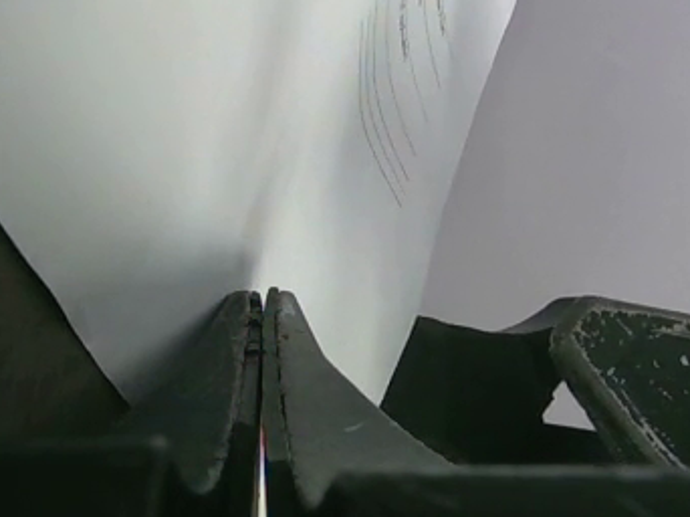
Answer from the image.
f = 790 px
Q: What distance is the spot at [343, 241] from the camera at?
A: 19.0 cm
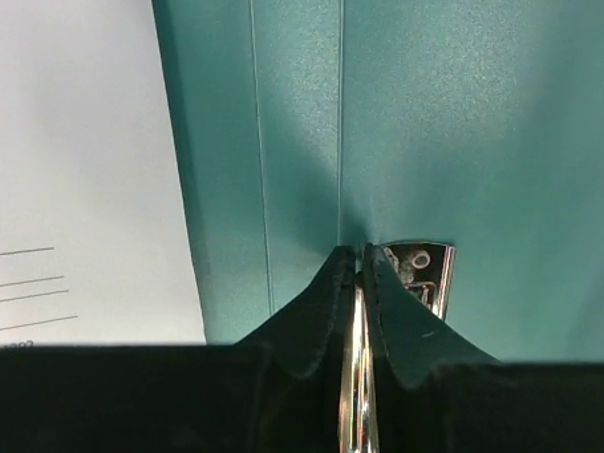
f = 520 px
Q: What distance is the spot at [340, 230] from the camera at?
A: 14.3 cm
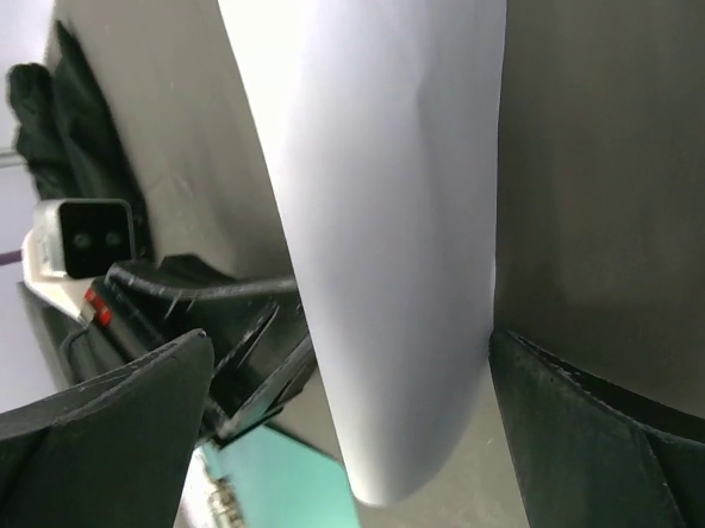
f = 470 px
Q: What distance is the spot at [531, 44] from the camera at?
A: 11.7 cm
